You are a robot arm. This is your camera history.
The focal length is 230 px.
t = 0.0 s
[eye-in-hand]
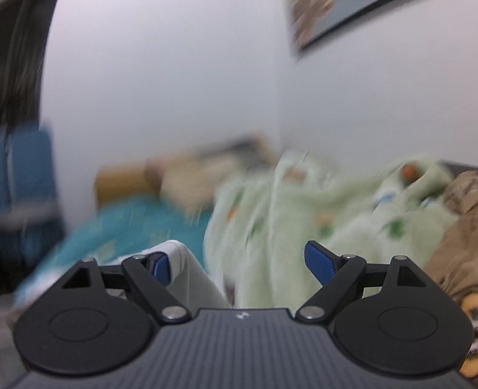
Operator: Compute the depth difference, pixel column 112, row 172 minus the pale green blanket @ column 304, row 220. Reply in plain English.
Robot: Around 77.1 centimetres, I think.
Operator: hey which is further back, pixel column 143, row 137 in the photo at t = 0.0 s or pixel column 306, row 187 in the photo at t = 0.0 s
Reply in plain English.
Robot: Pixel column 143, row 137 in the photo at t = 0.0 s is farther.
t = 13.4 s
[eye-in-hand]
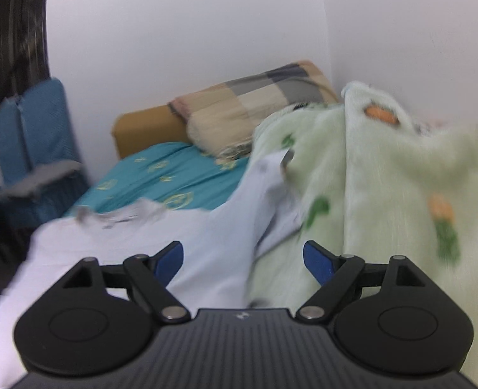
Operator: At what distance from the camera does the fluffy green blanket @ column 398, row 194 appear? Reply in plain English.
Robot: Depth: 15.7 centimetres.
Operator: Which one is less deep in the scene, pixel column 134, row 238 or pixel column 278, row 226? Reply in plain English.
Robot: It's pixel column 278, row 226.
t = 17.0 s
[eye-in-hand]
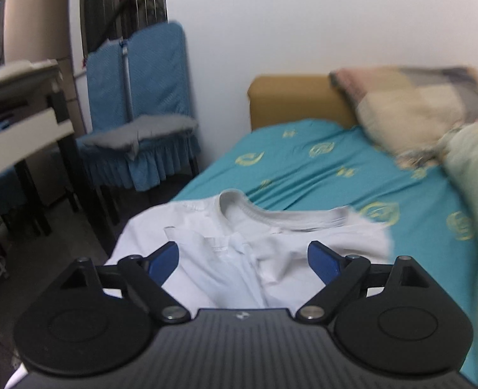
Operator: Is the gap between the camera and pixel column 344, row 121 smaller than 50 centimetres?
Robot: no
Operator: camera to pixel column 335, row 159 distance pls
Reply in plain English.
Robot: Close to 51.6 centimetres.
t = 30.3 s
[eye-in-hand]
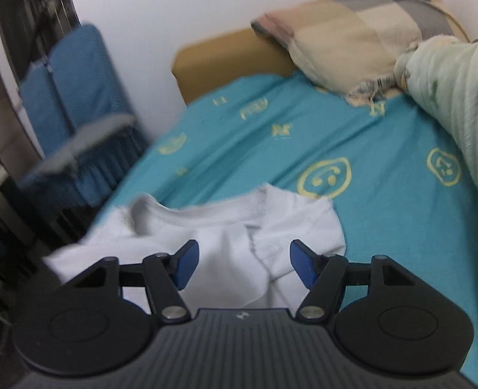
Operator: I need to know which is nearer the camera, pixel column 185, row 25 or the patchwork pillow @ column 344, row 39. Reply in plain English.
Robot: The patchwork pillow @ column 344, row 39 is in front.
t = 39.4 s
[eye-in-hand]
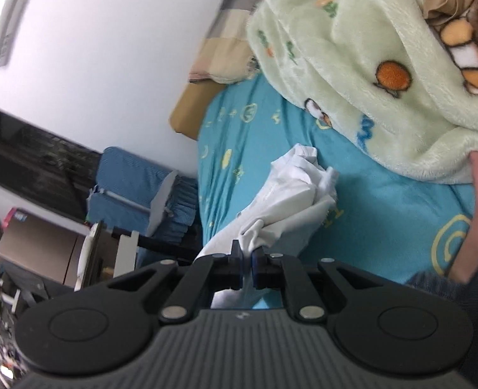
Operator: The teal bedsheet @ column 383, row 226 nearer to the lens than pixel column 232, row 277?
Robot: no
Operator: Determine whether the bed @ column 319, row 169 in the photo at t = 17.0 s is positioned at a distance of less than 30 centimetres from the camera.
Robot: no
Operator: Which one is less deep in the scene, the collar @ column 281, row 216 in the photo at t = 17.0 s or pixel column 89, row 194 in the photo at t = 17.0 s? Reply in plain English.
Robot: Pretty sure it's the collar @ column 281, row 216 in the photo at t = 17.0 s.
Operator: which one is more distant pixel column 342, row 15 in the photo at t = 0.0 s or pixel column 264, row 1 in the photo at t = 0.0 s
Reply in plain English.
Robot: Pixel column 264, row 1 in the photo at t = 0.0 s sits farther back.
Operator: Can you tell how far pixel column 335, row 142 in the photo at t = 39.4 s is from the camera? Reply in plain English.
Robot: It's about 40.0 centimetres away.
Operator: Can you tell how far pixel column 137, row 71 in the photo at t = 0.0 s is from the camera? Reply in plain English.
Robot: The camera is 112.0 centimetres from pixel column 137, row 71 in the photo at t = 0.0 s.
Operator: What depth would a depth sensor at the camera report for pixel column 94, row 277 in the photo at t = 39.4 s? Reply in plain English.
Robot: 77.1 centimetres, roughly.
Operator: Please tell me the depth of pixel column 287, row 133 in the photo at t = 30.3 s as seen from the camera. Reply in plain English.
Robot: Looks like 37.0 centimetres.
